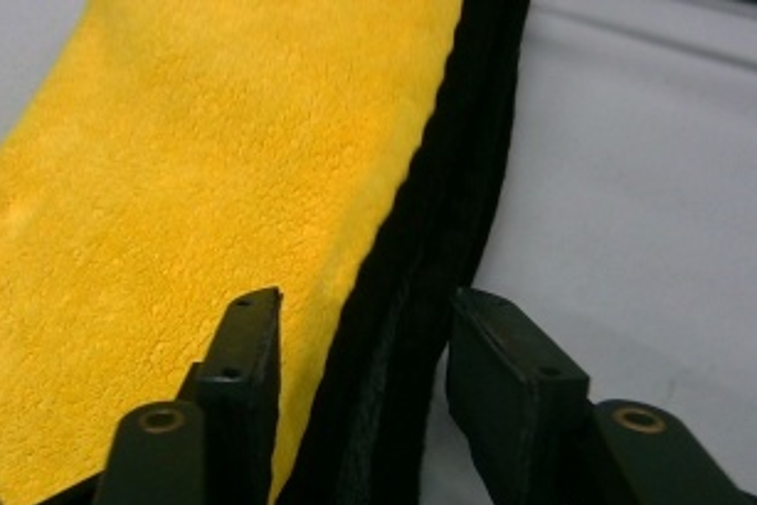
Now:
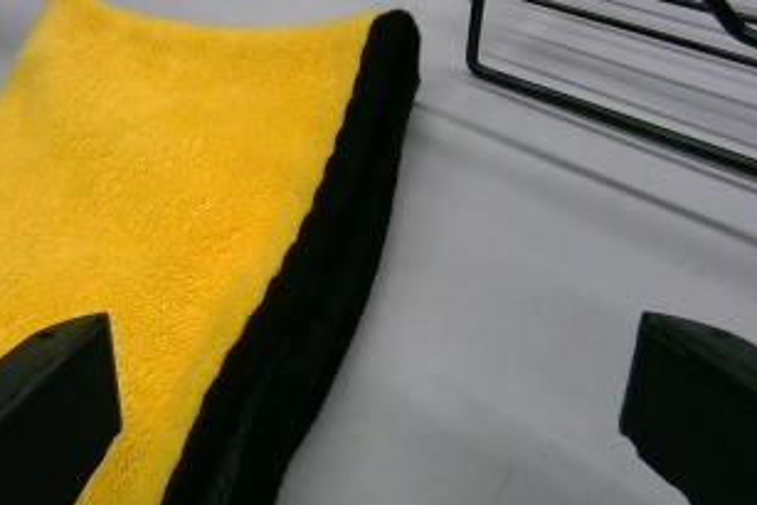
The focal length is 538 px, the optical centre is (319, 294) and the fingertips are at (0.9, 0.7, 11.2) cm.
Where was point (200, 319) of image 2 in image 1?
[321, 237]
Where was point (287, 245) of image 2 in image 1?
[411, 151]
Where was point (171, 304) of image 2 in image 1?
[288, 224]
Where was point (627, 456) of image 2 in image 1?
out of view
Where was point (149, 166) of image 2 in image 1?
[246, 84]
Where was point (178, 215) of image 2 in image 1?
[284, 133]
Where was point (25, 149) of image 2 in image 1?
[113, 78]
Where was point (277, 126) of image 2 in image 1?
[379, 32]
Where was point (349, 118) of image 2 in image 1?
[467, 11]
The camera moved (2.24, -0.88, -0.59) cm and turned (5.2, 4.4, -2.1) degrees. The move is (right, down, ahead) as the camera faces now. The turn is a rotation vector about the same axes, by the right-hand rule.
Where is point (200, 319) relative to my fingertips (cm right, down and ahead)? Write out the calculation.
Same point in image 1: (321, 237)
Lens distortion: small
Without the rotation = (321, 237) rotated by (-5.2, -4.4, 2.1) degrees = (281, 285)
Shift in x = 281 - 200 = 81 px
Pixels from centre = 281 - 319 = -38 px
Depth = (focal length * move right - pixels from centre * move ahead) / shift = (538 * 2.24 - (-38) * (-0.59)) / 81 = (1205.12 - 22.42) / 81 = 1182.7 / 81 = 14.6 cm
Right of the camera = (x - centre x) * depth / focal length = (200 - 319) * 14.6 / 538 = -3.2 cm
Down from the camera = (y - centre y) * depth / focal length = (319 - 294) * 14.6 / 538 = 0.7 cm
From the fingertips = (right, down, depth) - fingertips = (-3.2, 0.7, 14.6) - (0.9, 0.7, 11.2) = (-4.1, 0.0, 3.4) cm
Is that point where the fingertips would close? no
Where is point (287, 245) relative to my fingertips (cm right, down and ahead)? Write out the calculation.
Same point in image 1: (411, 151)
Lens distortion: small
Without the rotation = (411, 151) rotated by (-5.2, -4.4, 2.1) degrees = (372, 206)
Shift in x = 372 - 287 = 85 px
Pixels from centre = 372 - 319 = 53 px
Depth = (focal length * move right - pixels from centre * move ahead) / shift = (538 * 2.24 - 53 * (-0.59)) / 85 = (1205.12 - (-31.27)) / 85 = 1236.39 / 85 = 14.5 cm
Right of the camera = (x - centre x) * depth / focal length = (287 - 319) * 14.5 / 538 = -0.9 cm
Down from the camera = (y - centre y) * depth / focal length = (245 - 294) * 14.5 / 538 = -1.3 cm
From the fingertips = (right, down, depth) - fingertips = (-0.9, -1.3, 14.5) - (0.9, 0.7, 11.2) = (-1.8, -2.0, 3.3) cm
Is that point where the fingertips would close? no
